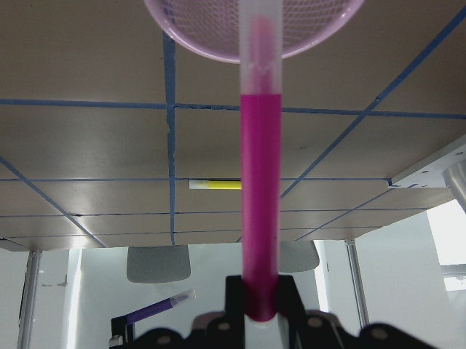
Operator: I'm the arm. In my wrist camera, how far is the pink pen at [259, 14] above or below where I'm pointing?
A) 11.3 centimeters up B) 11.3 centimeters down
Robot: A
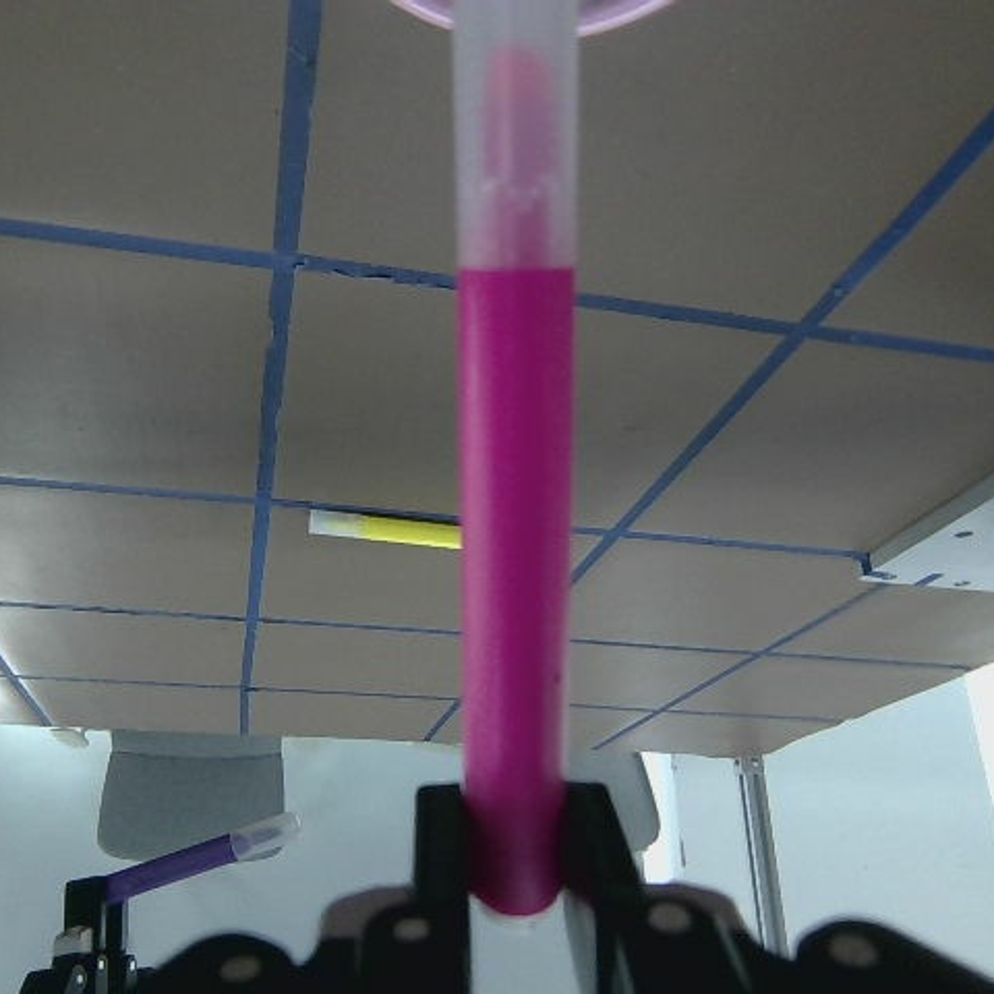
Operator: I'm the arm. In my wrist camera, how far is the pink pen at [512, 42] above or below where I'm pointing?
A) 11.5 centimeters down B) 11.5 centimeters up
Robot: B
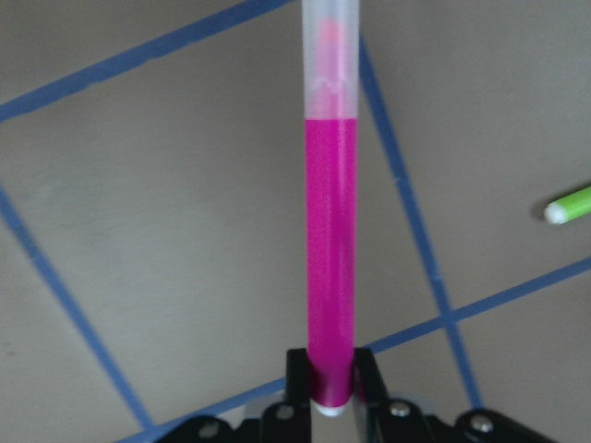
Operator: I'm the arm. In my wrist camera, how far is the pink pen at [331, 20] above or below where I'm pointing?
A) 11.5 centimeters down B) 11.5 centimeters up
Robot: B
